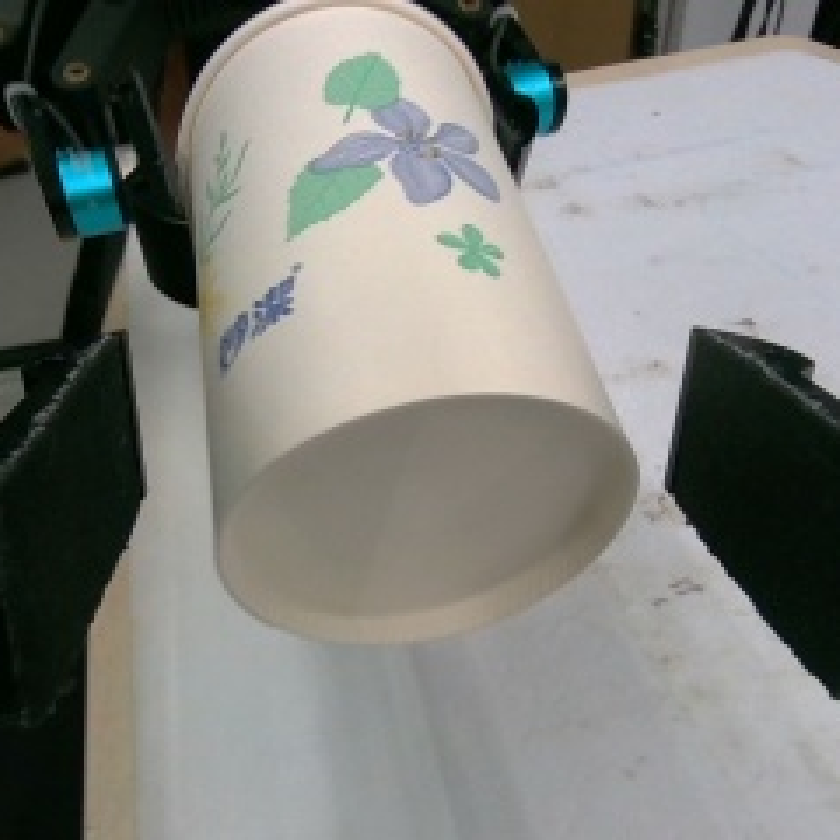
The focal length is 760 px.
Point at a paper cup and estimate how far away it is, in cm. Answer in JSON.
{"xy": [425, 460], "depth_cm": 8.4}
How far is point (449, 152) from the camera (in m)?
0.10
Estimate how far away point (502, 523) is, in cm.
9.6
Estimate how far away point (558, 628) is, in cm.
21.7
